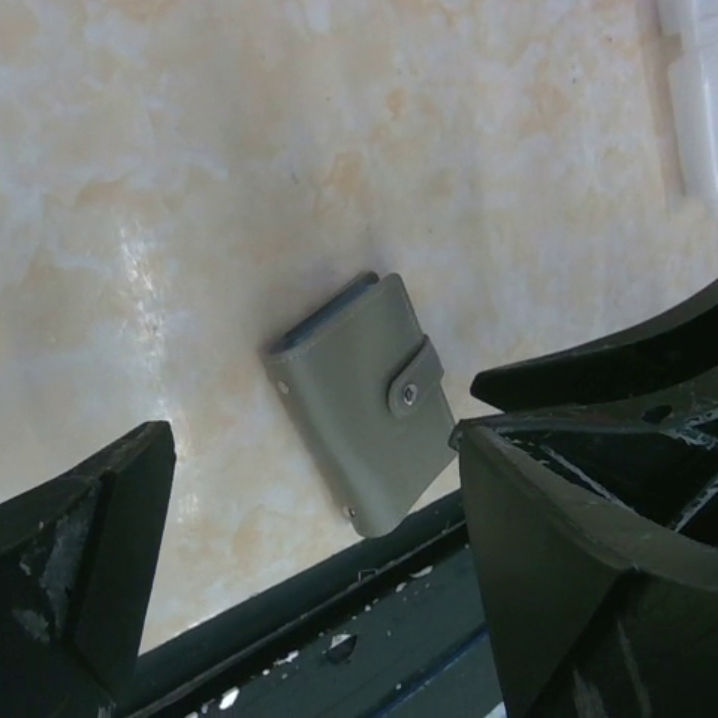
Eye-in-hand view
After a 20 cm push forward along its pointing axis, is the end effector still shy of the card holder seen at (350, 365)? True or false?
False.
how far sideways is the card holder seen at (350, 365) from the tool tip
Roughly 0.017 m to the right for the card holder seen at (350, 365).
